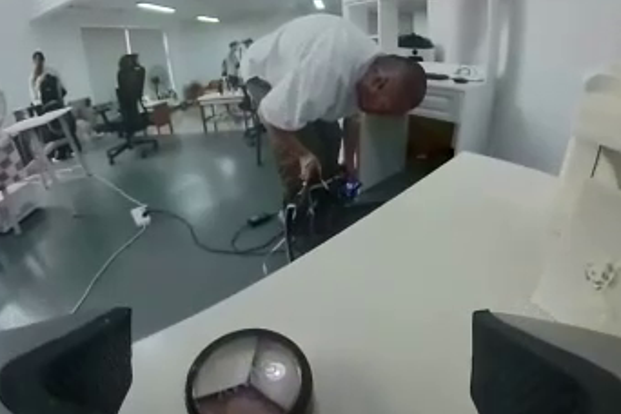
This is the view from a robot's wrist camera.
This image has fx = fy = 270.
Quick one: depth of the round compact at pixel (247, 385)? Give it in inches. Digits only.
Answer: 3.8
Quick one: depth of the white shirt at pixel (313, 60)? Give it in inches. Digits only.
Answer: 35.7
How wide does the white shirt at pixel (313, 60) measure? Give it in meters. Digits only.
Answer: 0.444
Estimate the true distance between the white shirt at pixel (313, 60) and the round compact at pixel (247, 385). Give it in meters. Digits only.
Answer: 0.951
